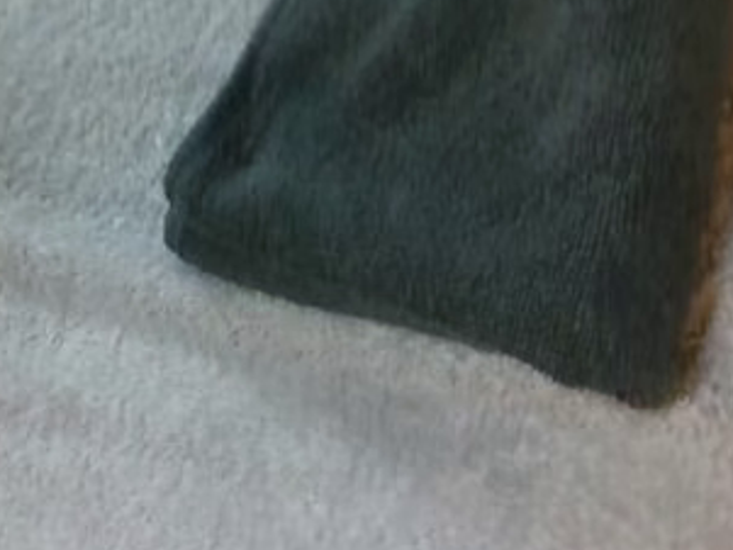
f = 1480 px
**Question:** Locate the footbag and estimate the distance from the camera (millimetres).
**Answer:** This photo doesn't show any footbag.

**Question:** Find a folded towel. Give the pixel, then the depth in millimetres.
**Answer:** column 510, row 62, 325 millimeters

